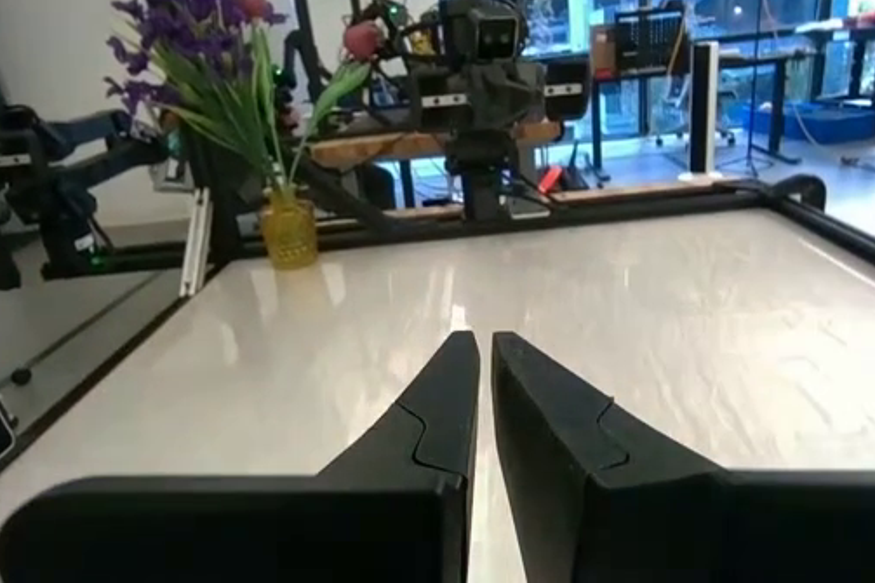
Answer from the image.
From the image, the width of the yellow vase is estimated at seven centimetres.
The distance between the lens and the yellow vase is seventy-one centimetres.
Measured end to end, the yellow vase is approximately eleven centimetres.
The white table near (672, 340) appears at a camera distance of forty-five centimetres.
